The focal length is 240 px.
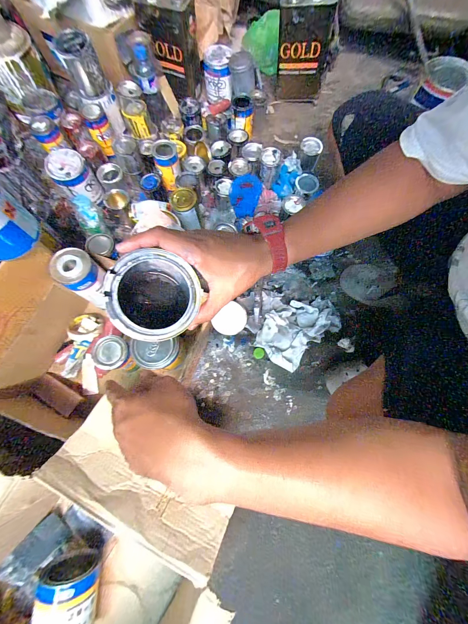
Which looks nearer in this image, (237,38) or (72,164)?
(72,164)

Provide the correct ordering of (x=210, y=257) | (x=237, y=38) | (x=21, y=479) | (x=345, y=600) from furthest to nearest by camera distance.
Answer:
(x=237, y=38), (x=345, y=600), (x=21, y=479), (x=210, y=257)

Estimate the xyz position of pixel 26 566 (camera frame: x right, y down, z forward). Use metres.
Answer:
(-0.423, 0.521, 0.499)

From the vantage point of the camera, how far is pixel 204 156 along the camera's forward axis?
82.7 cm

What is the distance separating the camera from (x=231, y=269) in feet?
0.949

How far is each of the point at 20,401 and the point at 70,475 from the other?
215 mm

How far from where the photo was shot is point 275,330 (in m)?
0.654

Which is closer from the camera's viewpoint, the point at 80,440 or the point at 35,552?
the point at 80,440

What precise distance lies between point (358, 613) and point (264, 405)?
0.487 m

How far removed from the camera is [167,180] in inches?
30.11

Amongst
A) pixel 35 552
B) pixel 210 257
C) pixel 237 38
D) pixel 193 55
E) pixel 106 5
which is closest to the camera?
pixel 210 257

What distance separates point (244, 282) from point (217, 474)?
200 millimetres

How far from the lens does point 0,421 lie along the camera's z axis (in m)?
0.451

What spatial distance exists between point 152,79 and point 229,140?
28.0 centimetres

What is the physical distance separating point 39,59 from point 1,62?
97mm

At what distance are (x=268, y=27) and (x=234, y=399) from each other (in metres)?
1.363

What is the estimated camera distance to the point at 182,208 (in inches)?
25.68

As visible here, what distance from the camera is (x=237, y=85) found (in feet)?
2.672

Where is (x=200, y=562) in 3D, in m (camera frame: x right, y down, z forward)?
(-0.053, 0.400, 0.389)

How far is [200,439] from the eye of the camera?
19.9 centimetres

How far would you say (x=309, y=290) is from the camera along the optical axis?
73.9cm

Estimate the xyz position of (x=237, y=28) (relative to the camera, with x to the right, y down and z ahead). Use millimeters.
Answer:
(14, -1077, 927)

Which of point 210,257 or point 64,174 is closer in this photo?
point 210,257
